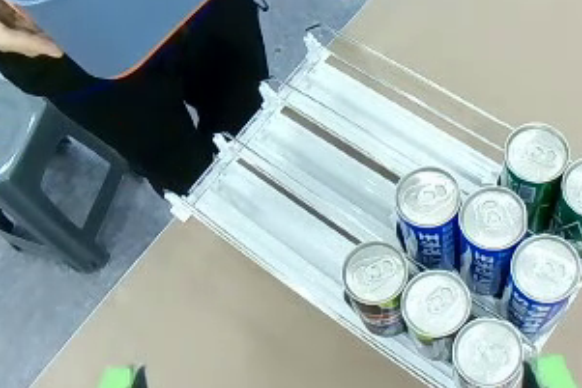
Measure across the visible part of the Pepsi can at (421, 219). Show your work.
Physical span ~ 4.5 cm
Endpoints: (397, 219), (457, 219)
Span in the image = 457 - 397 = 60 px
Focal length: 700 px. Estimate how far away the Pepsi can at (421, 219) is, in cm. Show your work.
Depth = focal length * physical span / span in the image = 700 * 4.5 / 60 = 52.5 cm
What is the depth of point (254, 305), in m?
0.65
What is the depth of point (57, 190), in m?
1.78
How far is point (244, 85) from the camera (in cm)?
116.1
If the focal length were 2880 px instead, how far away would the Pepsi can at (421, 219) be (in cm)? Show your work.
Depth = focal length * physical span / span in the image = 2880 * 4.5 / 60 = 216.0 cm
